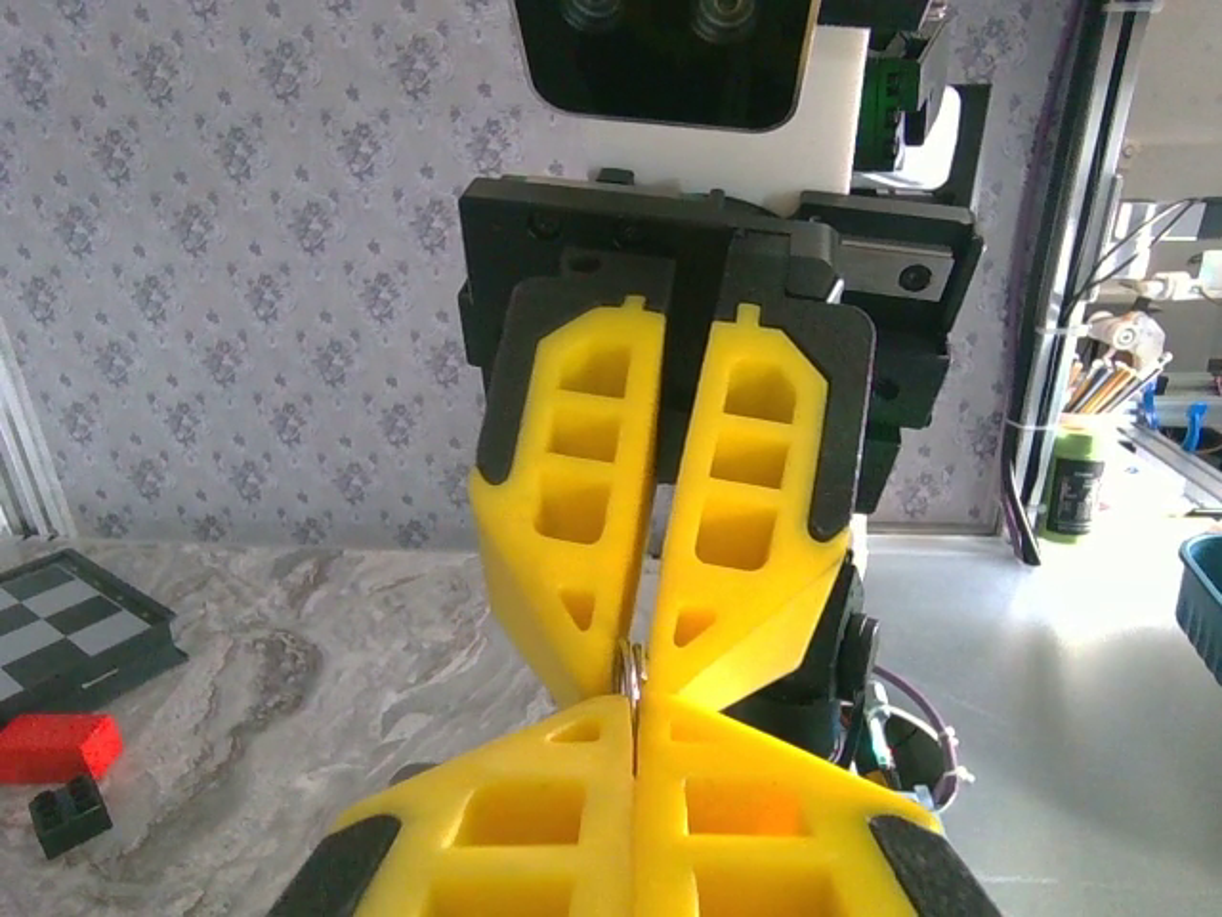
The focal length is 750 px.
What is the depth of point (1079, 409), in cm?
70.7
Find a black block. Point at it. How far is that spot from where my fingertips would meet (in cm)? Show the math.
Where the fingertips would meet: pixel (630, 742), depth ≈ 9.3 cm
Black block: pixel (67, 820), depth ≈ 41.4 cm
Ahead = object depth − fingertip depth = 41.4 − 9.3 = 32.1 cm
Right of the fingertips ≈ -31.0 cm
Down from the fingertips ≈ 16.6 cm
Total distance = √(ahead² + right² + down²) = √(32.1² + (-31.0)² + 16.6²) = 47.6 cm
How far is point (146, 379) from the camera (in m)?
0.763
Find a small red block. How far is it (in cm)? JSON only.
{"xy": [56, 747], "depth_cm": 44.9}
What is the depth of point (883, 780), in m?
0.466
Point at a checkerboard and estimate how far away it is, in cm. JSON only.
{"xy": [67, 619], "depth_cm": 54.9}
